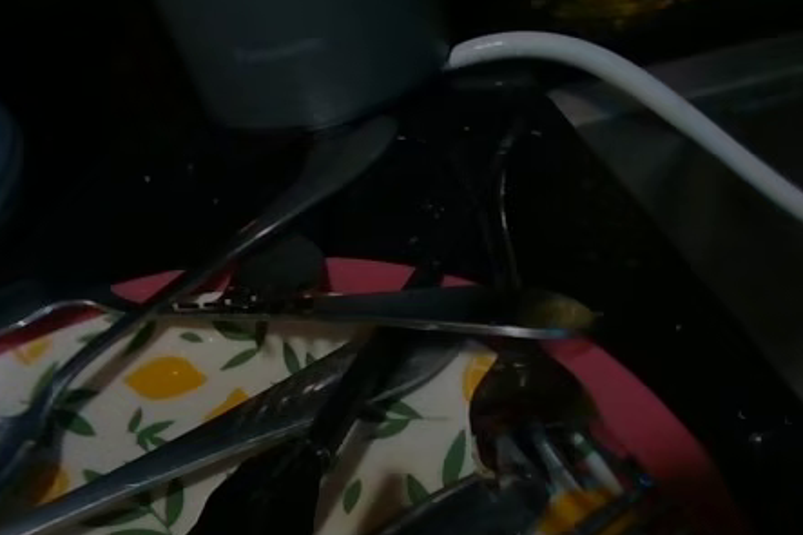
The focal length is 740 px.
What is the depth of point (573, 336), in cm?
13.3
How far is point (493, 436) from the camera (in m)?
0.129
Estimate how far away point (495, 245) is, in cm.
21.0
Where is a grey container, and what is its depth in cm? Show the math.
Pixel: (289, 15)
Opposite edges: (167, 26), (443, 26)
Size in the image = 443 - 167 = 276 px
Real size ≈ 10.2 cm
Depth = focal length · real size / size in the image = 740 · 10.2 / 276 = 27.3 cm
